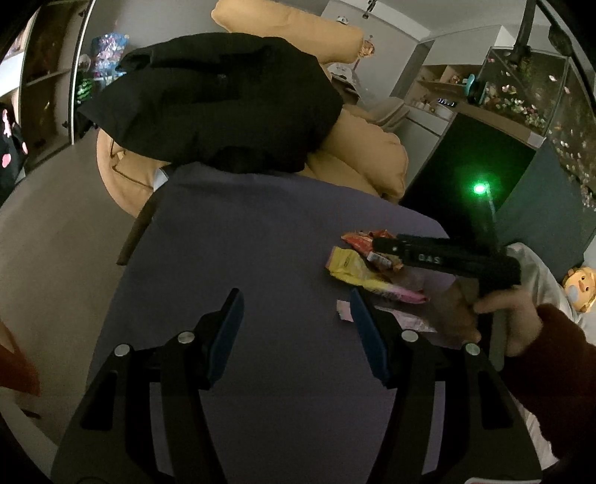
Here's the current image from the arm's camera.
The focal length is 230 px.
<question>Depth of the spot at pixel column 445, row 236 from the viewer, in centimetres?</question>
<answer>44 cm</answer>
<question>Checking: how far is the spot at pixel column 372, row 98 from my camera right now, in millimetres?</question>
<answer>2054 mm</answer>
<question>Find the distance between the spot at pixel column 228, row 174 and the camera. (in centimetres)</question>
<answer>31 cm</answer>
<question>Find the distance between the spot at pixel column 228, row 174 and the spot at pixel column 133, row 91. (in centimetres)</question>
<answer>23 cm</answer>
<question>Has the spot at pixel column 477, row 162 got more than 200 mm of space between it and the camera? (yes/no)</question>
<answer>yes</answer>
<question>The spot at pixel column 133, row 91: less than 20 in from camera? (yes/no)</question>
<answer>yes</answer>
